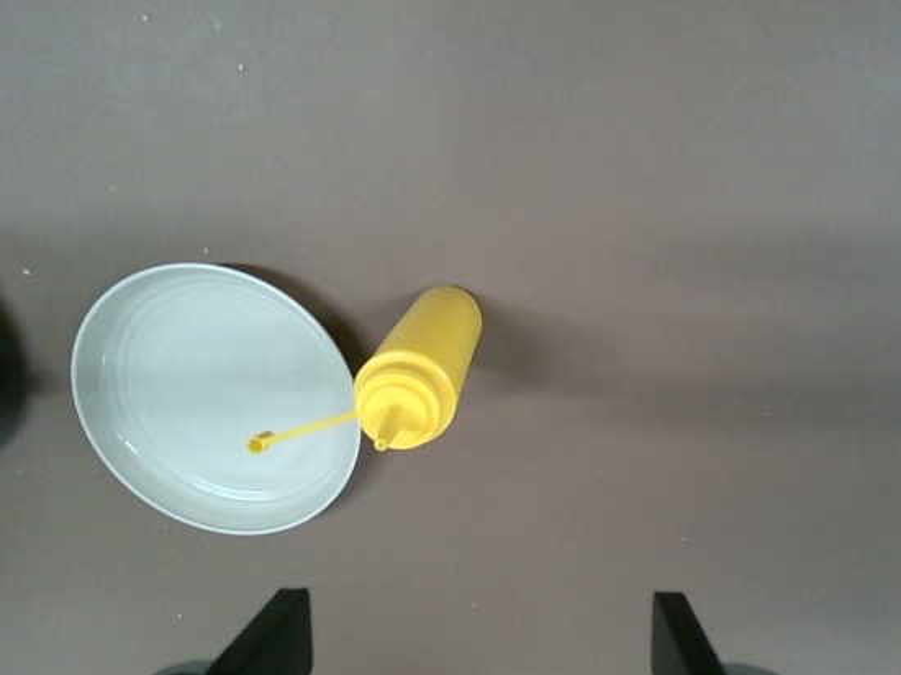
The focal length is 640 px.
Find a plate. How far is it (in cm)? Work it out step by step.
Location: (199, 357)
Endpoints: (108, 290), (325, 507)
Size in pixels = √((325 - 108)² + (507 - 290)²) = 307 px
True size ≈ 19.7 cm
Depth = focal length × true size / size in pixels = 640 × 19.7 / 307 = 41.1 cm
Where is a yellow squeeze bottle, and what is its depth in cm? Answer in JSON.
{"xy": [410, 385], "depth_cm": 28.3}
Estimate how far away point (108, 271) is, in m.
0.419
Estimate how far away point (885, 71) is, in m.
0.353
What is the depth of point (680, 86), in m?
0.361
